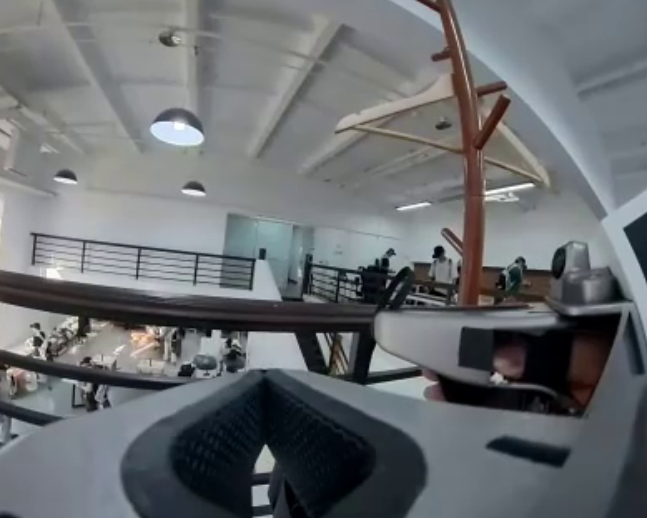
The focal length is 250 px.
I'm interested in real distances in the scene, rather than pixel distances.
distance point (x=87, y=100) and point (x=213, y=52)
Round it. approx. 2.7 m
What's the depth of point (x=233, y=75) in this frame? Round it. approx. 3.3 m
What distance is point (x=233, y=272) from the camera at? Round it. approx. 6.6 m
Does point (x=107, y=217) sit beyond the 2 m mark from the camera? yes
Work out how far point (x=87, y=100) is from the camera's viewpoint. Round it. approx. 2.8 m
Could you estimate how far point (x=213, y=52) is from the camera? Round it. approx. 2.7 m
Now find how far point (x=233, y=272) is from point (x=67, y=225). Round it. approx. 4.8 m
